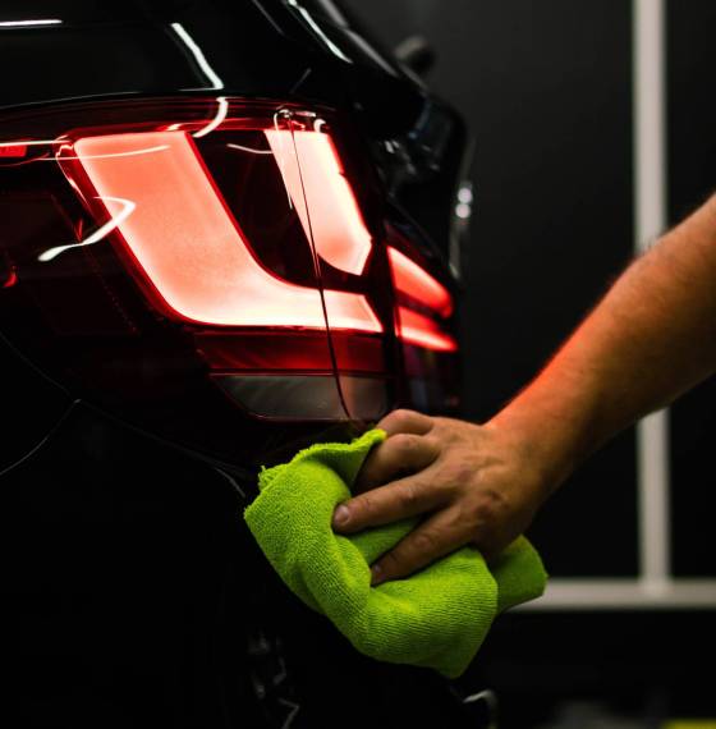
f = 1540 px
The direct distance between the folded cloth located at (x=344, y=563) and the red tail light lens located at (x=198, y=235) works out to 28 centimeters.
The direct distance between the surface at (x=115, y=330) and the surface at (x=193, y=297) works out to 7 centimeters.
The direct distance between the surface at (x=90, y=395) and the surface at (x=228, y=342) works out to 11 centimeters.
